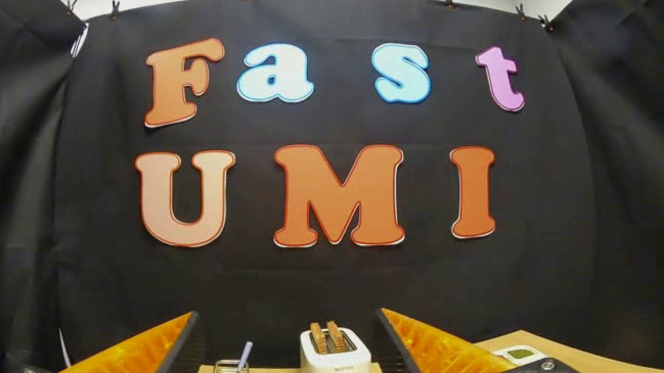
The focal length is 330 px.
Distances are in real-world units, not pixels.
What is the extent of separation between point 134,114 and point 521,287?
1.360 m

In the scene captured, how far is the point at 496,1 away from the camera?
1.867 metres

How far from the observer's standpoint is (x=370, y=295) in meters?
0.843

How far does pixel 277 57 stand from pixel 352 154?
415 mm

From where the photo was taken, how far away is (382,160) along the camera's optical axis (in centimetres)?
90.0

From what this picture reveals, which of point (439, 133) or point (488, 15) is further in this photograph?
point (488, 15)

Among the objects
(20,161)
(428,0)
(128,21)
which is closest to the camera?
(20,161)

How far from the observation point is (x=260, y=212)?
2.771ft

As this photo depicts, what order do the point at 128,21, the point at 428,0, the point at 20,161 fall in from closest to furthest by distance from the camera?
the point at 20,161
the point at 128,21
the point at 428,0

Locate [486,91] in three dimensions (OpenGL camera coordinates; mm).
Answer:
(535, 359, -1013)

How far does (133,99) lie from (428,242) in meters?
0.999

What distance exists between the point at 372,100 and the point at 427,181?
1.003 ft

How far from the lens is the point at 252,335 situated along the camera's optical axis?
794mm

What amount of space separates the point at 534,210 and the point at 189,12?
1421 mm

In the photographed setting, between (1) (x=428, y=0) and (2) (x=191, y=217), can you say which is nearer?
(2) (x=191, y=217)

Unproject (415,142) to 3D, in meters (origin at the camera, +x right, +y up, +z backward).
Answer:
(0.242, 0.141, -0.931)

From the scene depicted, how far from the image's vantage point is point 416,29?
1038 mm

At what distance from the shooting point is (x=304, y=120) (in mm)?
903

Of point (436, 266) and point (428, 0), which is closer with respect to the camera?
point (436, 266)

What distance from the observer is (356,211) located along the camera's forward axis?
2.856 ft

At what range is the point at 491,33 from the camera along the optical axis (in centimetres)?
109.4

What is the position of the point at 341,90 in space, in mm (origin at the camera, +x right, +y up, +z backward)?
(32, 318, -936)

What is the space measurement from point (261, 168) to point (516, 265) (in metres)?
0.845
